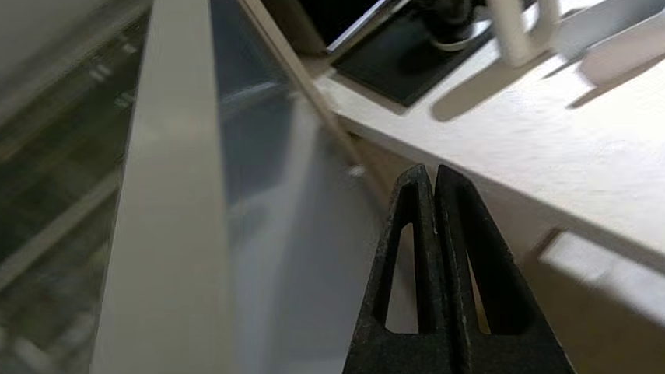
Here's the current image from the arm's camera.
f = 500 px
- pixel x=5, y=242 to pixel x=450, y=155 straight line (centimetres): 57.6
- pixel x=537, y=28 depth estimate (centimetres): 67.2
- viewer distance to pixel x=450, y=155 (centimetres): 63.4
- pixel x=75, y=13 camera range (centimetres): 55.7
- depth at pixel x=5, y=242 (centimetres): 68.1
